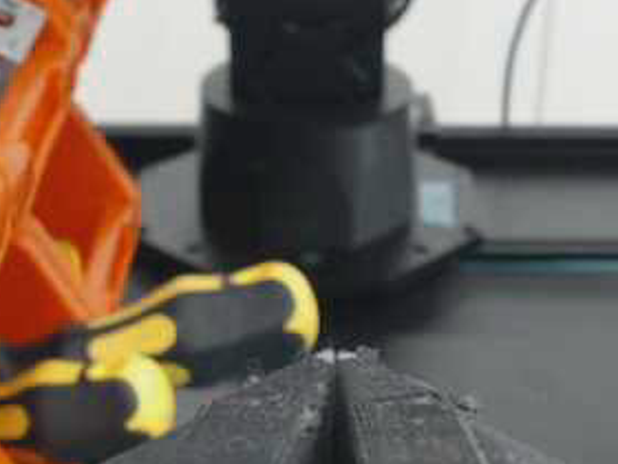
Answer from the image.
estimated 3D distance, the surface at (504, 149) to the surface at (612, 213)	4 in
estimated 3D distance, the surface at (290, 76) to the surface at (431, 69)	48 in
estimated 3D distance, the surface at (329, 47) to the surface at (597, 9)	51 in
